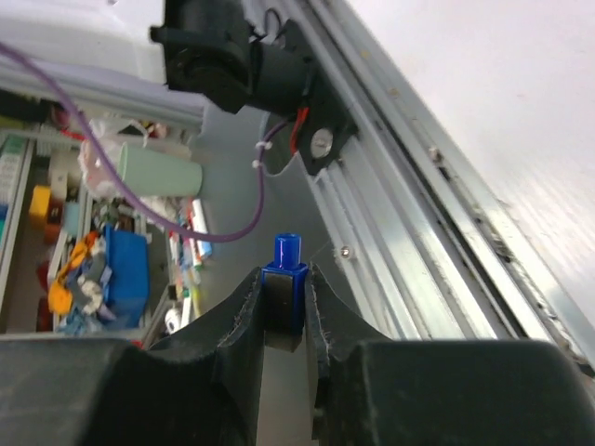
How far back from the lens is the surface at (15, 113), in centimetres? 132.4 centimetres from the camera.
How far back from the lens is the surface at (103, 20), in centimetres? 26.3 centimetres from the camera.
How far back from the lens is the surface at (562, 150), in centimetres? 17.9 centimetres from the camera.
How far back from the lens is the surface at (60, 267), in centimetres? 130.5 centimetres from the camera.
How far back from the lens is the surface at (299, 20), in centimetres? 39.2 centimetres from the camera.
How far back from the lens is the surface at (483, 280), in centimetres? 20.8 centimetres from the camera.
